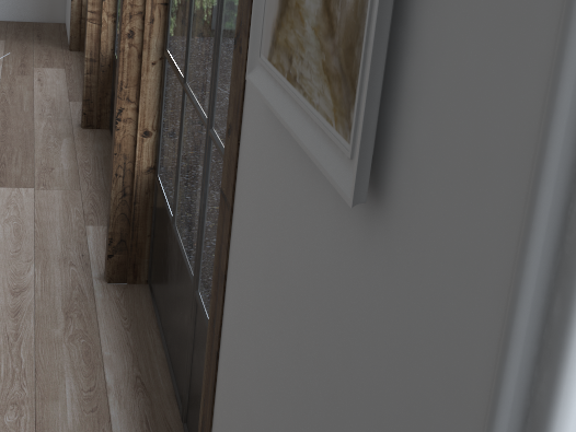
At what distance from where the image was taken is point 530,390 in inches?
25.1

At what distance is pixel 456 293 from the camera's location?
2.37 ft

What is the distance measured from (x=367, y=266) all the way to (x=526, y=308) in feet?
0.94

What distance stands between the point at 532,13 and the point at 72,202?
3549 mm

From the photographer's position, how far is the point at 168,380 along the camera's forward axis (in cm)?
286

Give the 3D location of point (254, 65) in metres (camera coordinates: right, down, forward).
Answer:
(-0.04, -0.19, 1.22)

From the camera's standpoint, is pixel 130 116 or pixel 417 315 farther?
pixel 130 116

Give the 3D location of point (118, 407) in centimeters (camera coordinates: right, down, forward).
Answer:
(-46, 53, 270)

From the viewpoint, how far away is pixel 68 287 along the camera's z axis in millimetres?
3309

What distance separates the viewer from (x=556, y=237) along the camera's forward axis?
60 centimetres

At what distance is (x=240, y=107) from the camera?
1.37 metres

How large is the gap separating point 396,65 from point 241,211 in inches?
23.2

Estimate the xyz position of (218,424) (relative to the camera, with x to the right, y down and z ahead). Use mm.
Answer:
(-107, 316, 1518)

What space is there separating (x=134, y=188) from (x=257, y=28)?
6.94 feet

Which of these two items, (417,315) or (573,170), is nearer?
(573,170)

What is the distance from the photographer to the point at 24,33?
6.90m

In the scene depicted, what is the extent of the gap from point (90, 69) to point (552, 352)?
4.46 metres

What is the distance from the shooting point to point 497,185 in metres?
0.66

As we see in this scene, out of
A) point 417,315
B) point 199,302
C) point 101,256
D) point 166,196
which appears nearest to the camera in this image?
point 417,315

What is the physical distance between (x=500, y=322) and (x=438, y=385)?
112 mm

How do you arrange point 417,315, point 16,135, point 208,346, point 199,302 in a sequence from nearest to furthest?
1. point 417,315
2. point 208,346
3. point 199,302
4. point 16,135

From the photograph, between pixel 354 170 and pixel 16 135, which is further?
pixel 16 135

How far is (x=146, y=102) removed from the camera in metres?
3.15
